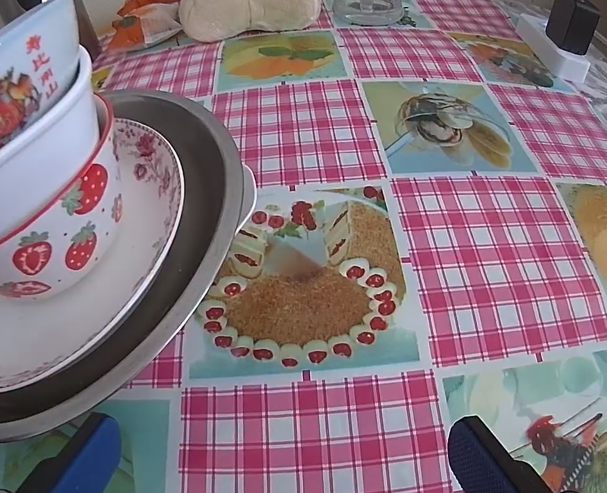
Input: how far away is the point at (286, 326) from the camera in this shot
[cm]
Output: Estimated at 19.4 cm.
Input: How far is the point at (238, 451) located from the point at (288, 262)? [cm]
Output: Approximately 10.4 cm.
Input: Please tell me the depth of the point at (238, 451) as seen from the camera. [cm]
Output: I'd say 15.8 cm.
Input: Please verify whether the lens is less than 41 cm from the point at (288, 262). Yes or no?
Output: yes
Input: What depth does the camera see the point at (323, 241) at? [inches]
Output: 8.8 in or so.
